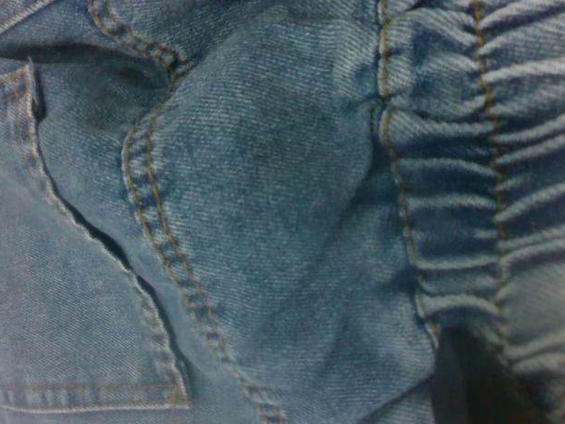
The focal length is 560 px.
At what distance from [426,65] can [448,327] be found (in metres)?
0.055

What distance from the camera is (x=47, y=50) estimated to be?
0.537 feet

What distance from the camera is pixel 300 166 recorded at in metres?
0.122

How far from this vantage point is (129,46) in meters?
0.152

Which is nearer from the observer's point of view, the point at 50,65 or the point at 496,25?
the point at 496,25

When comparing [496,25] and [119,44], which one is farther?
[119,44]

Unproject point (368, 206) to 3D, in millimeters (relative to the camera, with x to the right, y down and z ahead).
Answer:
(19, -1, 122)

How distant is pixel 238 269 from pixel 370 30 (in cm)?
5.9

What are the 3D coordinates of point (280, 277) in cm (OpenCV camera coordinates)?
(-0.1, 1.5, 12.7)

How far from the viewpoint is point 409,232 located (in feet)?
0.389

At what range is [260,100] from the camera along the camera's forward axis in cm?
12.2

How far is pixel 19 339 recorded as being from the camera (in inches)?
8.45

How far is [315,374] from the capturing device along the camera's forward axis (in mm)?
134

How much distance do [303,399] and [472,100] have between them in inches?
3.20

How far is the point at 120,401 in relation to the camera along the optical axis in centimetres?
18.9

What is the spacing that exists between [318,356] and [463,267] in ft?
0.132

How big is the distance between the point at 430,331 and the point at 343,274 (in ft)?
0.072

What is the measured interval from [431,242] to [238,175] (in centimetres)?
4.4

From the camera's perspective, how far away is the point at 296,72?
0.395ft

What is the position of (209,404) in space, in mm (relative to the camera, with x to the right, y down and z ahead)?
(-22, 59, 170)
